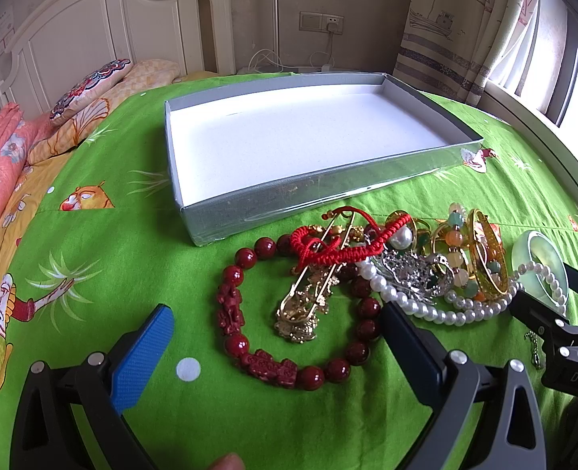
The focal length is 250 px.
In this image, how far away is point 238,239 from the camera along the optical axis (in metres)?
0.138

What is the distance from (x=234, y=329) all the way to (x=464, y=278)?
121mm

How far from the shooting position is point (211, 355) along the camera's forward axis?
0.327 feet

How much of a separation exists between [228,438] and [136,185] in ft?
0.594

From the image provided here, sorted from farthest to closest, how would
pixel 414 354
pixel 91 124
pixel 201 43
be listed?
pixel 201 43 → pixel 91 124 → pixel 414 354

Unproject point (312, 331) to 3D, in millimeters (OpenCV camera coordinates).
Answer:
(11, 44, 106)

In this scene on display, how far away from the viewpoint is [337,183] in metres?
0.142

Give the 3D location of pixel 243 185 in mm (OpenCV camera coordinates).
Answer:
(-30, -33, 161)

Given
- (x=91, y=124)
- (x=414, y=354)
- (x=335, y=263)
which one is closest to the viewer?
(x=414, y=354)

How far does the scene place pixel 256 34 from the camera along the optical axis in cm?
72.0

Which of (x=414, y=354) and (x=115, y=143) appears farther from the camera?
(x=115, y=143)

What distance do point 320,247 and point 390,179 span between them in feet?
0.278

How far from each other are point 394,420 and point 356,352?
0.041 meters

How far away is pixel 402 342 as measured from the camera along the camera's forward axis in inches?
3.31

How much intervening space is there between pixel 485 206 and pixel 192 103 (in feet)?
0.971

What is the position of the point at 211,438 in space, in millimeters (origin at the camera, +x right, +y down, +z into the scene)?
(-32, 88, 76)

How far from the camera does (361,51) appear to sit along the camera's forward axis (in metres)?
0.785

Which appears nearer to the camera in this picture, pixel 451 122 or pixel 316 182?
pixel 316 182

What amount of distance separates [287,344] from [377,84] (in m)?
0.336

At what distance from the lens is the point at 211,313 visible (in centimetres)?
11.2

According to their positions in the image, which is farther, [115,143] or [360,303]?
[115,143]

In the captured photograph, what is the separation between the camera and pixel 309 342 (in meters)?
0.106

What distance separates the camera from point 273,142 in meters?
0.195
